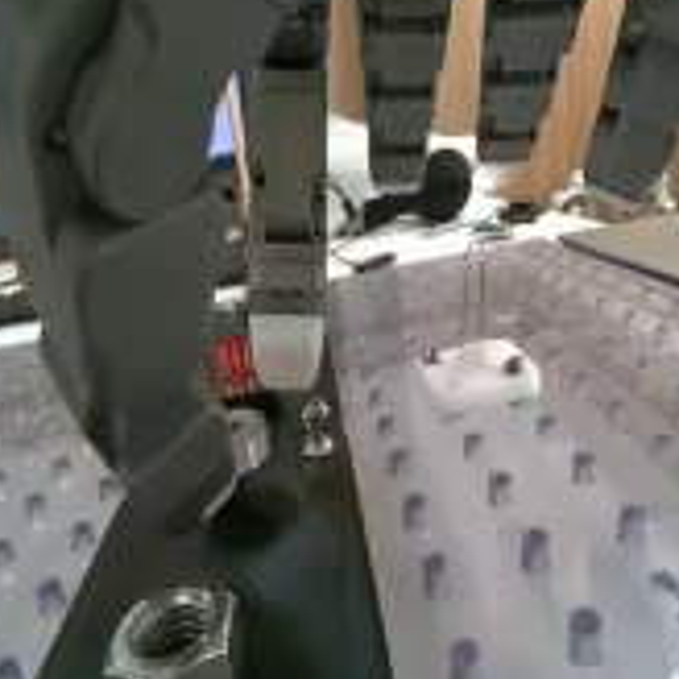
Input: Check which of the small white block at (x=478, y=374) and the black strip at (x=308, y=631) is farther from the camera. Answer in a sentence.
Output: Comparing the black strip at (x=308, y=631) and the small white block at (x=478, y=374), the more distant object is the small white block.
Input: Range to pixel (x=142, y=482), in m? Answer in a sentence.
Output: Pixel (x=142, y=482) appears at a camera distance of 0.090 meters.
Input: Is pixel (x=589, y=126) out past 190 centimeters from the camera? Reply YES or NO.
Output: YES
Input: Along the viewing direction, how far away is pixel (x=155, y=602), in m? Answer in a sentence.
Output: Pixel (x=155, y=602) is at a depth of 0.093 meters.
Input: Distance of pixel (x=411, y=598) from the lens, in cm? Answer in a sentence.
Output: The z-distance from the camera to pixel (x=411, y=598) is 12.4 centimeters.
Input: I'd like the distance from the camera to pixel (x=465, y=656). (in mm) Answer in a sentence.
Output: The distance between the lens and pixel (x=465, y=656) is 107 millimeters.
